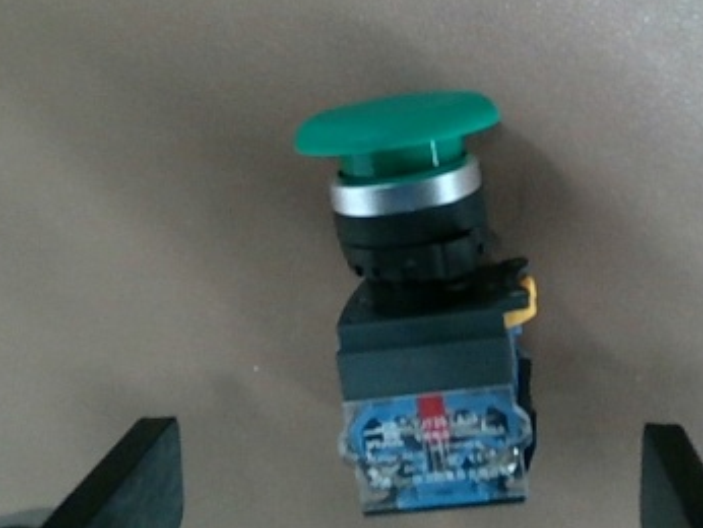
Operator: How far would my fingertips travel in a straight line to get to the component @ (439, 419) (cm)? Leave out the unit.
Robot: 2.1
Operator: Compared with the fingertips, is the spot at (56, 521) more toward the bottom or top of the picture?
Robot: Bottom.
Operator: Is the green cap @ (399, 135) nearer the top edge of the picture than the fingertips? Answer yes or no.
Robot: Yes.
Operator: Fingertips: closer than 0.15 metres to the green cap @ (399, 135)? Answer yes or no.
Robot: Yes.
